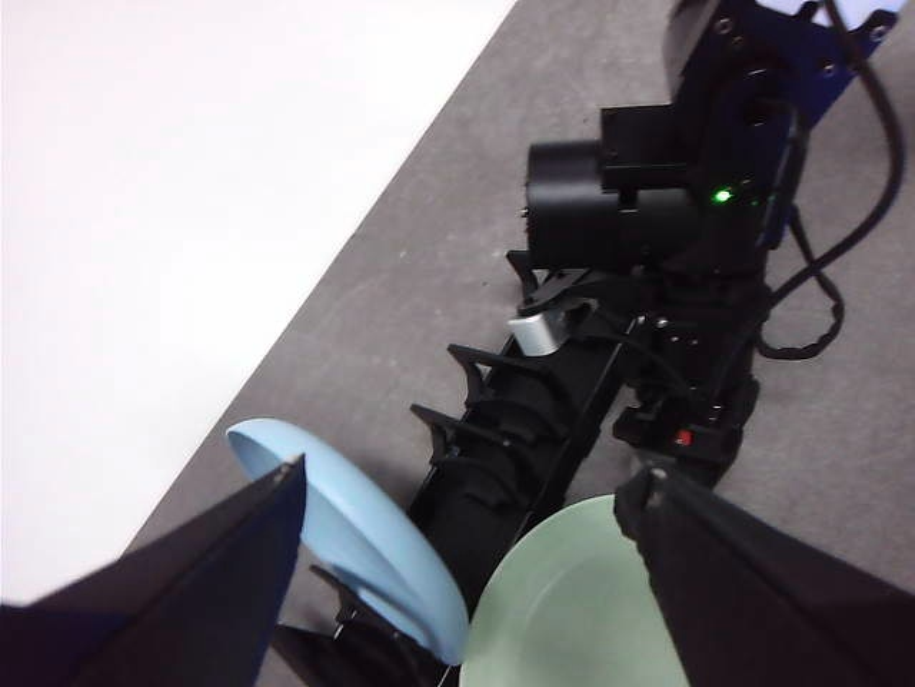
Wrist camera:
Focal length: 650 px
**Question:** Sideways distance, fingertips to the green plate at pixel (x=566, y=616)? (in centimeters) Return JSON. Positive means right.
**Answer:** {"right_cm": 6.4}

**Question:** wrist camera vertical offset from the gripper's centerline to the green plate
(in centimeters) Return JSON. Positive means down.
**Answer:** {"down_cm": 24.4}

**Question:** How far must the end effector move forward until its tips are level with the green plate? (in centimeters) Return JSON.
**Answer:** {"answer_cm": 22.2}

